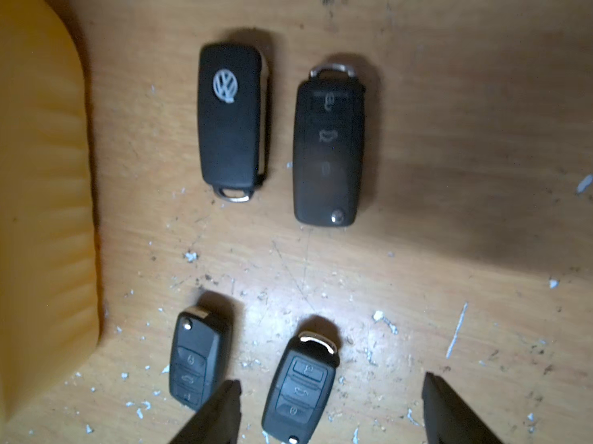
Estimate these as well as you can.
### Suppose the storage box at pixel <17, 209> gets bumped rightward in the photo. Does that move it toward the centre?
Yes

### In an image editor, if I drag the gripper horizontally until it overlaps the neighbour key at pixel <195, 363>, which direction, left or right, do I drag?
Left

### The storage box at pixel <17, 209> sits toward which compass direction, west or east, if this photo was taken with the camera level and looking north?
West

